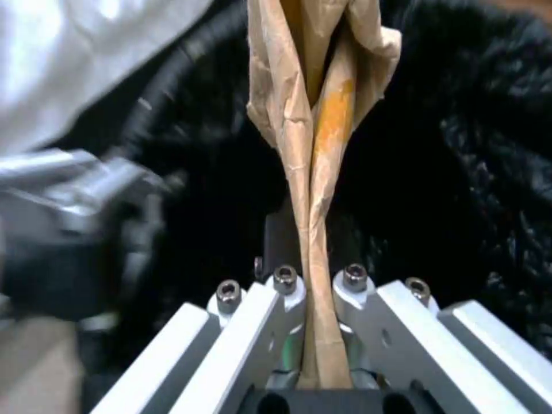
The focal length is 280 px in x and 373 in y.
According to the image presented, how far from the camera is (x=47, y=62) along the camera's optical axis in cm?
36.7

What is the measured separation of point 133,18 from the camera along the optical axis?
417mm

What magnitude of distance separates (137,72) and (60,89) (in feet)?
0.39

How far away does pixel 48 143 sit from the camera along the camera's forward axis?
1.365 feet

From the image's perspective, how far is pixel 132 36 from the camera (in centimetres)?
43.1

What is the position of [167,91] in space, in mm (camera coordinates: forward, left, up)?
(158, 62, 50)

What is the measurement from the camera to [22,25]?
0.34m

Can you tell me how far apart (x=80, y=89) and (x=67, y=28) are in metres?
0.07

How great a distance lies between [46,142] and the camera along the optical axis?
41.0 cm

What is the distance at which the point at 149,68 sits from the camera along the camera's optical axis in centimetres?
49.2

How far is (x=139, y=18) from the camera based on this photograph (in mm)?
422

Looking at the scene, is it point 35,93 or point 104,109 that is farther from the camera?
point 104,109

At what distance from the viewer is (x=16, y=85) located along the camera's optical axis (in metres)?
0.36

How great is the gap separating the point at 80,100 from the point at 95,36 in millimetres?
76

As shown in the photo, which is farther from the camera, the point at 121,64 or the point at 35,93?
the point at 121,64

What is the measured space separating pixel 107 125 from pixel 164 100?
416 millimetres

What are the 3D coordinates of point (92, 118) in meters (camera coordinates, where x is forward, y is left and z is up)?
(0.456, 0.302, 0.111)

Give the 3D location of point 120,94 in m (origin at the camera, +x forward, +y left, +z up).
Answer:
(0.479, 0.268, 0.148)

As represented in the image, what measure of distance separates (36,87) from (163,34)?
0.610 ft

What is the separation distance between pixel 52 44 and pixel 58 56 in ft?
0.04
